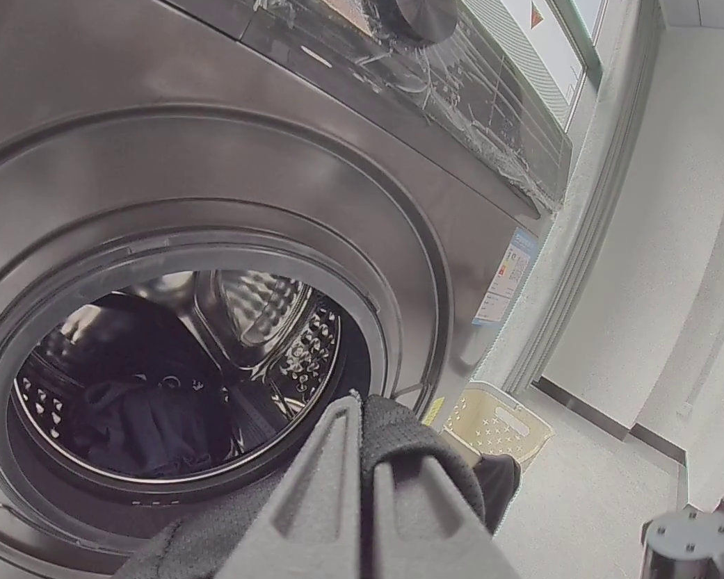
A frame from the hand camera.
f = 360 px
Prompt: How far back from the lens is the point at [217, 501]? Reply in plain English.
Response: The point at [217, 501] is at a depth of 356mm.

Prompt: I'd like to know which is nearer the camera: the point at [526, 427] or the point at [192, 423]. Reply in plain English.
Response: Comparing the point at [526, 427] with the point at [192, 423], the nearer to the camera is the point at [192, 423].

Prompt: Say the depth of the point at [231, 486]. Reply in plain English.
Response: By my estimate, the point at [231, 486] is 371mm from the camera.

Prompt: I'd like to know the distance between the point at [217, 501] and the point at [666, 352]. Reply in plain English.
Response: The distance separating the point at [217, 501] and the point at [666, 352] is roughly 2441mm.

Prompt: distance from camera to the point at [666, 352]? Reply in plain English.
Response: The point at [666, 352] sits 1795mm from the camera.

Prompt: Is the point at [233, 43] less than 76mm out from the lens? (Y/N)
Response: N

Prompt: depth from camera for the point at [528, 494]
Reply in plain English.
Response: The point at [528, 494] is at a depth of 1152mm.

